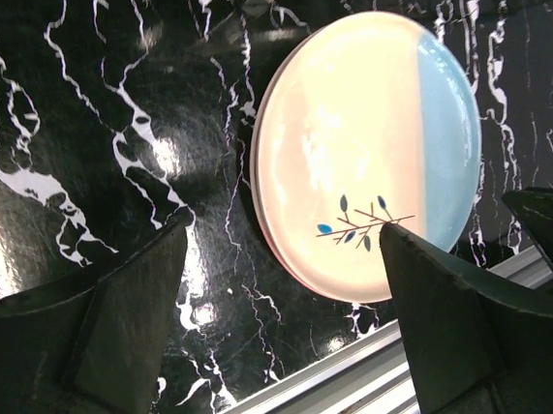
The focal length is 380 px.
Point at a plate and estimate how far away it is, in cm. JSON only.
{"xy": [367, 143], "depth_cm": 27.4}
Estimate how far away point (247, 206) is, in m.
0.25
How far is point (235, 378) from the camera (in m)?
0.26
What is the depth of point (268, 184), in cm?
23.6
